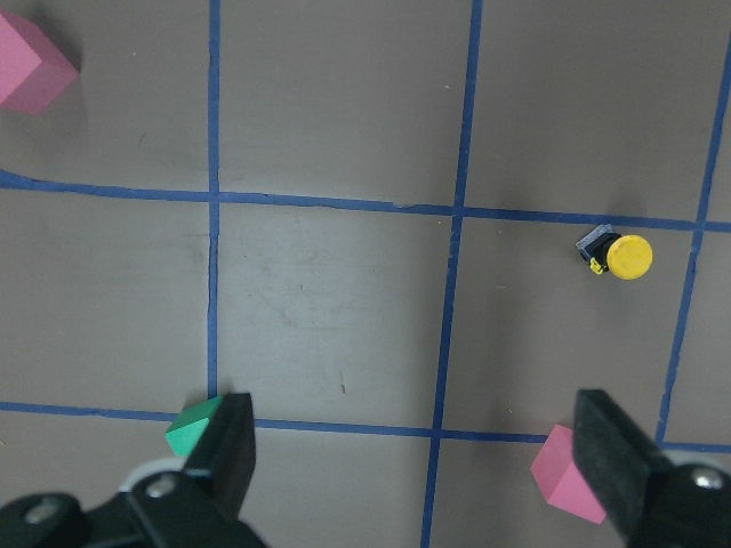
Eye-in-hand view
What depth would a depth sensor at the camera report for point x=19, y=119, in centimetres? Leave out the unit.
50.1

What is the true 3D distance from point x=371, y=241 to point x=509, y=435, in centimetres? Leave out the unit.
25.4

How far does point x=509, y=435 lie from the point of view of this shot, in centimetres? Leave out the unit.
56.6

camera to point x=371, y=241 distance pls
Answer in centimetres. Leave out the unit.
52.5

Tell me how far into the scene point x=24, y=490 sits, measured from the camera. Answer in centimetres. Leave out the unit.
57.2

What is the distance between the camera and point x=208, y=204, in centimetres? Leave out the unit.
51.7

